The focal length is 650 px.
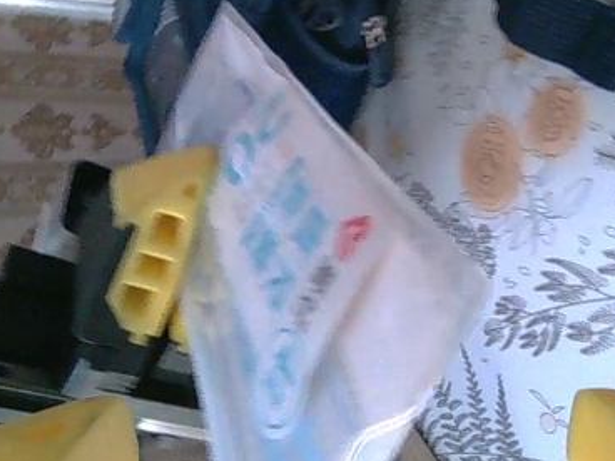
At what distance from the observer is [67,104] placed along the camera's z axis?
797 mm

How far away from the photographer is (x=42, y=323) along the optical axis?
0.229 metres

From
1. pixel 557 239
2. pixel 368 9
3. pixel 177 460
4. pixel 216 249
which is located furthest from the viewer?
pixel 177 460

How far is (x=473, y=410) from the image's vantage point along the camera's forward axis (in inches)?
11.53

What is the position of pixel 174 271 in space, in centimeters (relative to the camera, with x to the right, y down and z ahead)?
(-4.2, 1.3, 21.3)

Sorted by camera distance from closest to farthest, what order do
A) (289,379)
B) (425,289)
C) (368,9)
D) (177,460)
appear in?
(425,289)
(289,379)
(368,9)
(177,460)

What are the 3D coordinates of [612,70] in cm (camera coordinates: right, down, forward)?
(10.1, -5.2, 20.6)

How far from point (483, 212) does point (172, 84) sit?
0.240 metres

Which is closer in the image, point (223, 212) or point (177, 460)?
point (223, 212)

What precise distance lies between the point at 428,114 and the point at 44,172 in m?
0.585

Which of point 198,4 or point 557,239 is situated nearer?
point 557,239

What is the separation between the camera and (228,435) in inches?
6.19

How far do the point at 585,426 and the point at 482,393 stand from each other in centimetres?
20.7

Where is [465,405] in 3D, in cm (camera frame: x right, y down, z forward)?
(7.2, 7.8, 29.8)

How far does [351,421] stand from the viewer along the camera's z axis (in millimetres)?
118

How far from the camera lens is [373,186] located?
0.133 metres

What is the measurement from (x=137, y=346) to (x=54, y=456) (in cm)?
14.3

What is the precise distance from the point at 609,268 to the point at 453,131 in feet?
0.335

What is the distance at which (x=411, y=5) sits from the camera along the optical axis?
320 mm

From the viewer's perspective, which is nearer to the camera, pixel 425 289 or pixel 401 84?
pixel 425 289

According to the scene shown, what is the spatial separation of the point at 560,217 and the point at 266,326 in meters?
0.135

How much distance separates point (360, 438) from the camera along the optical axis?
0.115 metres

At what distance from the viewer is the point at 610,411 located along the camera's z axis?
8.1 centimetres
